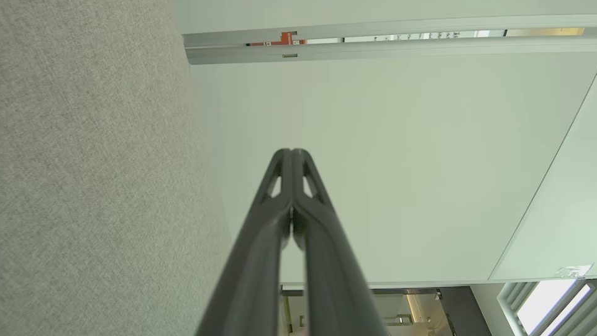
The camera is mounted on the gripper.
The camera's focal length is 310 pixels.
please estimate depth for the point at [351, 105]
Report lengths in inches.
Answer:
30.1 in
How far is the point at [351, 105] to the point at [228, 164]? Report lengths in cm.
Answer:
38.6 cm
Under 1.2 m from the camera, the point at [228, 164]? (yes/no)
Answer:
yes
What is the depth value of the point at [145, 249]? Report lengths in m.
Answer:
0.261 m
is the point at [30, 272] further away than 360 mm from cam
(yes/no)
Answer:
no
